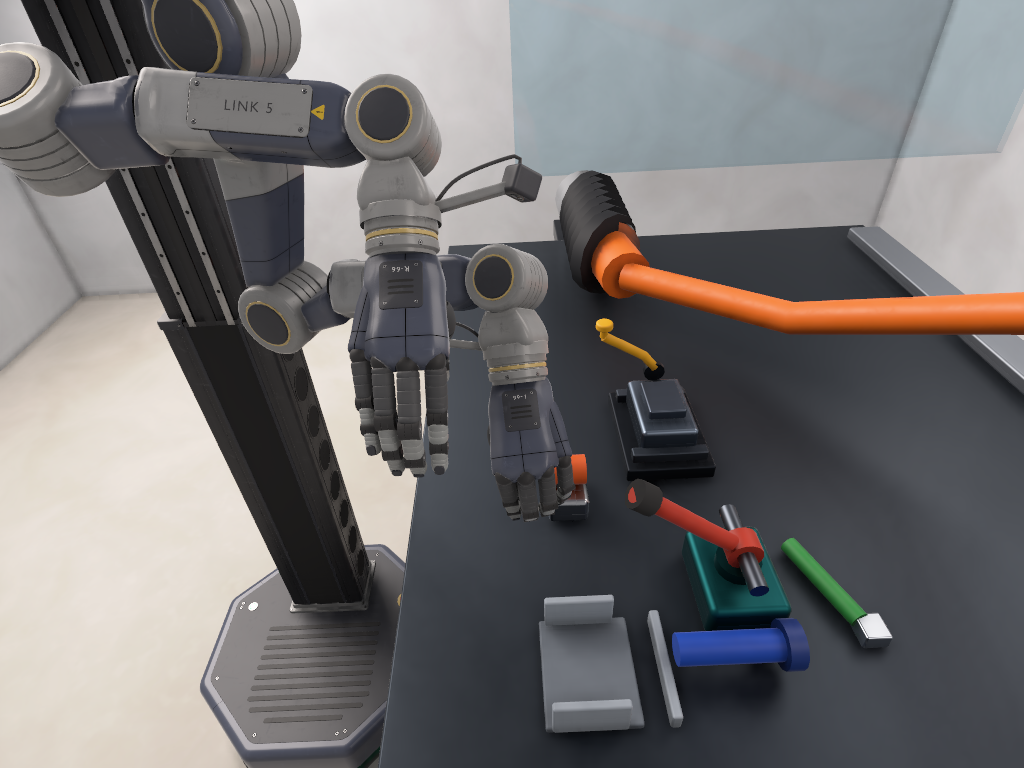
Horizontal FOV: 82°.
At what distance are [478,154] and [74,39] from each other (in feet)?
7.38

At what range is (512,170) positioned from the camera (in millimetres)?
474

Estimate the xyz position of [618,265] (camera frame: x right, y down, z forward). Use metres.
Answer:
(0.226, -0.252, 1.258)

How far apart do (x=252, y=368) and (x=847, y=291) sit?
4.230ft

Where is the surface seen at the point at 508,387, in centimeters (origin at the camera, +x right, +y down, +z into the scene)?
(-0.3, 0.3, 57.7)

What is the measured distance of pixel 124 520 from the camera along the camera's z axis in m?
1.94

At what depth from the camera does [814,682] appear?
2.265 feet

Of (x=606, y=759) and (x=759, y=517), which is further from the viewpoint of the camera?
(x=759, y=517)

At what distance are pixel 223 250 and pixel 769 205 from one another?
2.83 m

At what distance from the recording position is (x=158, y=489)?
6.711 ft

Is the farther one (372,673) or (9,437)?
(9,437)

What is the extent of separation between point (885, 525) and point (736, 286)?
0.71 m

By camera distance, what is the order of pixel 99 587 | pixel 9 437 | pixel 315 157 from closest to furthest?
1. pixel 315 157
2. pixel 99 587
3. pixel 9 437

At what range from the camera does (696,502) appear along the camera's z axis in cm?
90.8

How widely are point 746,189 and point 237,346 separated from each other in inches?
106.48

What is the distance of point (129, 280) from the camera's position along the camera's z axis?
3.14 meters

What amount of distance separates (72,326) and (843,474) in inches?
133.87

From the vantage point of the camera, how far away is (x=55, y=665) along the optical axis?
61.46 inches

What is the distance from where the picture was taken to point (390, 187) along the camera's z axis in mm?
455

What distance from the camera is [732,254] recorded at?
155.4 cm

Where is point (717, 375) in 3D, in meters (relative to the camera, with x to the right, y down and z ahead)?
(0.400, -0.017, 1.153)

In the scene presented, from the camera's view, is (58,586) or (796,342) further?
(58,586)

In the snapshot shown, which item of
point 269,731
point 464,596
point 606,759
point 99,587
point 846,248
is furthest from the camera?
point 99,587
